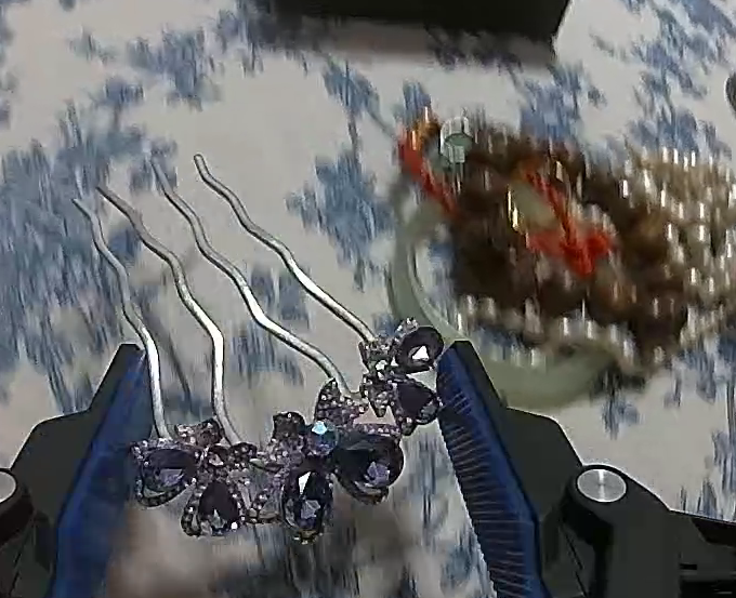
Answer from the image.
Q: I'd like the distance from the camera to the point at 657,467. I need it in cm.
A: 16.6 centimeters
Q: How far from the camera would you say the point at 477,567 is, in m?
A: 0.143 meters
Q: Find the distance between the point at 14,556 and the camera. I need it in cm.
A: 6.5 centimeters
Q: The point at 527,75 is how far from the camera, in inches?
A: 10.2 inches
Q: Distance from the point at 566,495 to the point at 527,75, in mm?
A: 218 millimeters
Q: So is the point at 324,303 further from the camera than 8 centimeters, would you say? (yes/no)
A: yes
